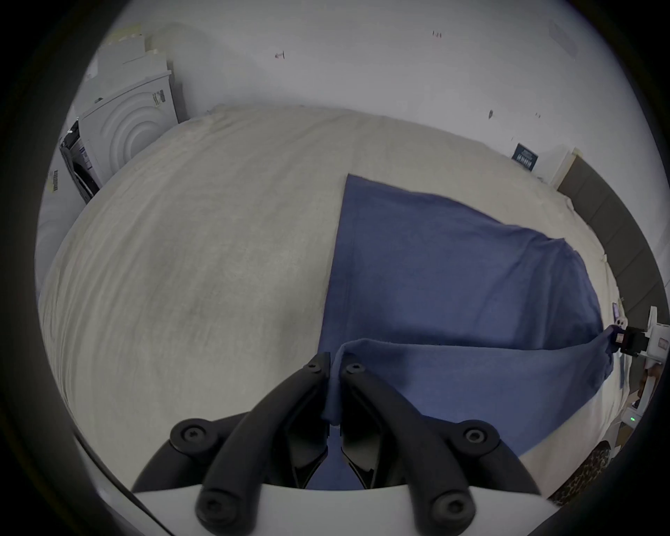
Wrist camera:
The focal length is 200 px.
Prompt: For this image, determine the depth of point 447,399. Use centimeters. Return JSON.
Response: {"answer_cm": 13}

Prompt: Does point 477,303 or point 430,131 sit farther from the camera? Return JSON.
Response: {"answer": "point 430,131"}

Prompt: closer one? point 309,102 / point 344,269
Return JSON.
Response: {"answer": "point 344,269"}

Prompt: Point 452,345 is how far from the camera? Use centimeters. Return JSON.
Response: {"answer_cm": 15}

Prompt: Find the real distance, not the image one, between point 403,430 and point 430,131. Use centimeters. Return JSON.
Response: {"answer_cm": 83}

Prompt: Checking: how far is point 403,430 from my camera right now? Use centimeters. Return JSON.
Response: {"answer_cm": 5}

